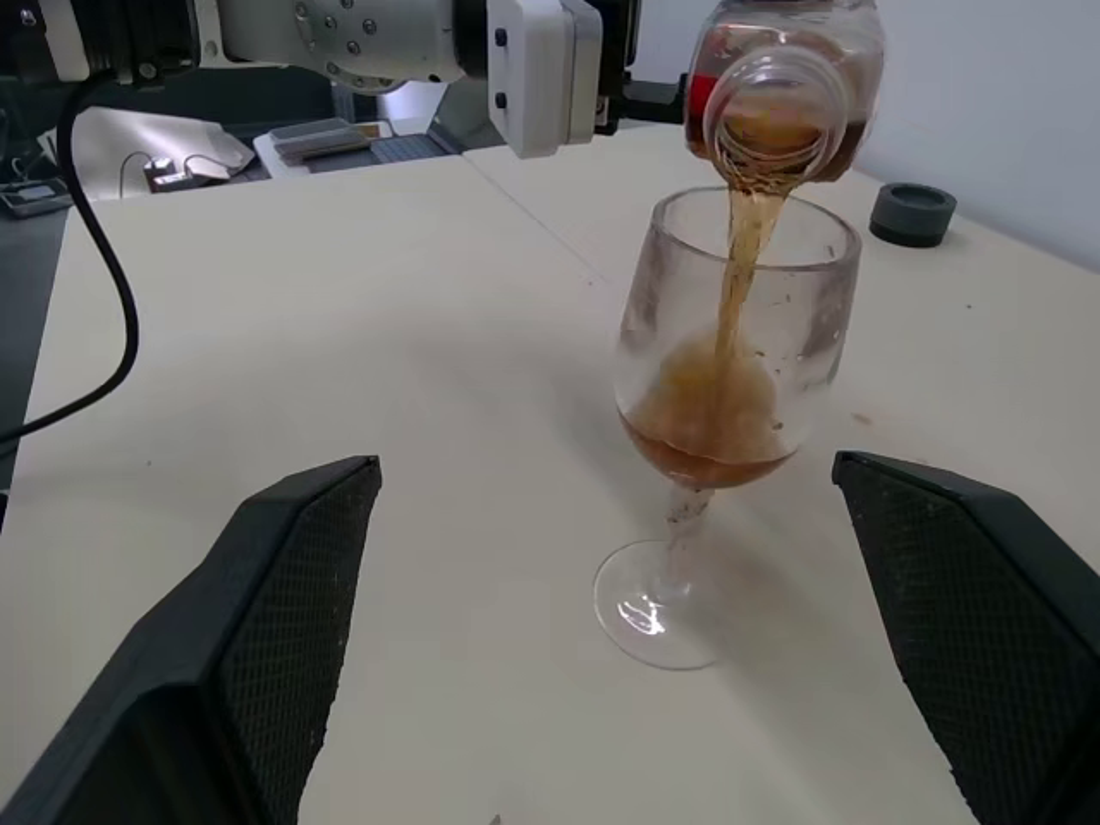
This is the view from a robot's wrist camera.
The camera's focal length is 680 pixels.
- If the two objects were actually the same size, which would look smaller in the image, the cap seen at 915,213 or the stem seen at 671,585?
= the cap
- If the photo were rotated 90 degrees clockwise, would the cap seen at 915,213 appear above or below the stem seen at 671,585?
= below
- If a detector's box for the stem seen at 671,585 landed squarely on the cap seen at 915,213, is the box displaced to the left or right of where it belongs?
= right
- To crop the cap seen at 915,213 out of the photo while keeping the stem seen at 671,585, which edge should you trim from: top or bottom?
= top
